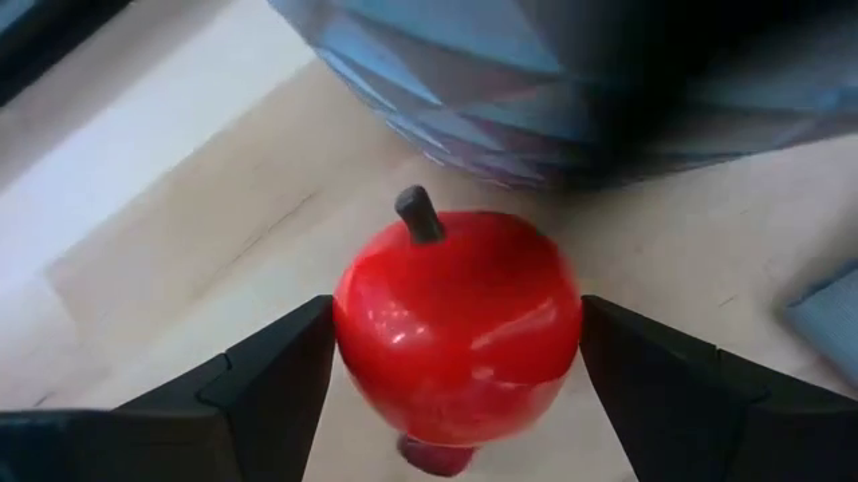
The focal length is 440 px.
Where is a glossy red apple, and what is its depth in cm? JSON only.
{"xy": [456, 328], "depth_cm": 8.6}
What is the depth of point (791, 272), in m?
0.13
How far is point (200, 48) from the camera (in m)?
0.14
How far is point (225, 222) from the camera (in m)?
0.14
